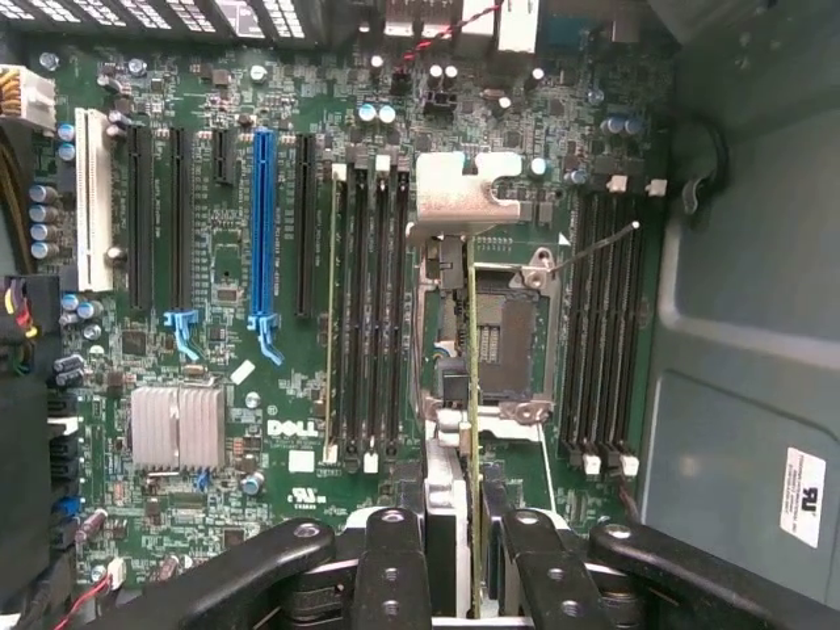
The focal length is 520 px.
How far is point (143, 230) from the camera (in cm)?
25.5
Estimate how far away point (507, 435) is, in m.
0.27
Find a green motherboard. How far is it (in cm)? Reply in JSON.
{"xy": [197, 341], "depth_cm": 26.7}
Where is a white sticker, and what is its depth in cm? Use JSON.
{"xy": [802, 496], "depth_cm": 17.7}
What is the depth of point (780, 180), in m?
0.20
